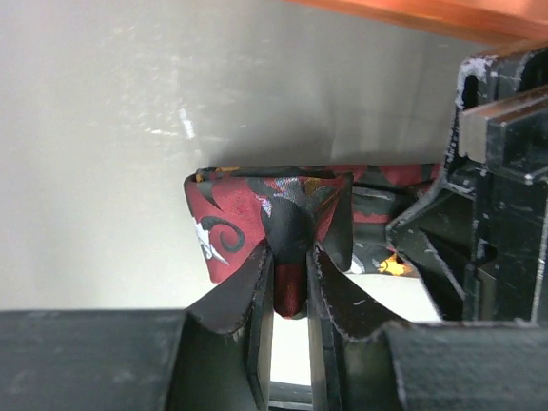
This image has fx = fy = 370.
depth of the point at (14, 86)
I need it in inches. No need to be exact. about 7 in
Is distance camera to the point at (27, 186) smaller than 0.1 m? no
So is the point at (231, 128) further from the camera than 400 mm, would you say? no
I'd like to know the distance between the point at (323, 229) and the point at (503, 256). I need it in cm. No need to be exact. about 7 cm
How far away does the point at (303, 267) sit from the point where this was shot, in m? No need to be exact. about 0.12 m
